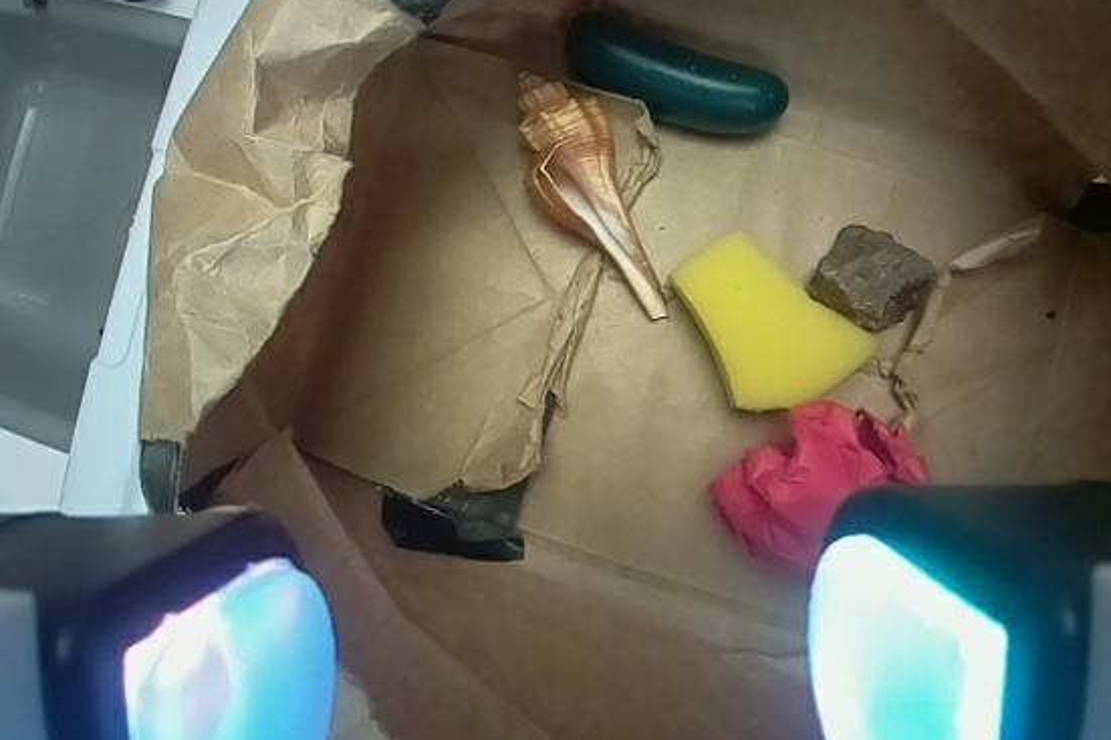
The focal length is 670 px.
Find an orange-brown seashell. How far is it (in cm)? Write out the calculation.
Pixel: (585, 188)
Opposite edges: (543, 211), (618, 187)
Size in the image = sqrt((618 - 543)**2 + (211 - 187)**2) = 79 px
Real size ~ 2.5 cm
Depth = focal length * real size / size in the image = 670 * 2.5 / 79 = 21.2 cm
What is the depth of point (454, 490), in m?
0.208
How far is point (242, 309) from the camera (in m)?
0.122
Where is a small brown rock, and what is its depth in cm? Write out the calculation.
Pixel: (872, 277)
Opposite edges: (829, 252), (920, 307)
Size in the image = sqrt((920 - 829)**2 + (307 - 252)**2) = 106 px
Real size ~ 3.2 cm
Depth = focal length * real size / size in the image = 670 * 3.2 / 106 = 20.2 cm
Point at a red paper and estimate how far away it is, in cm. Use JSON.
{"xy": [807, 476], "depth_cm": 16.9}
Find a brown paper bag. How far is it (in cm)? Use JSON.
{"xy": [466, 333], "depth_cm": 22.7}
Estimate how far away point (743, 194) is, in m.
0.222
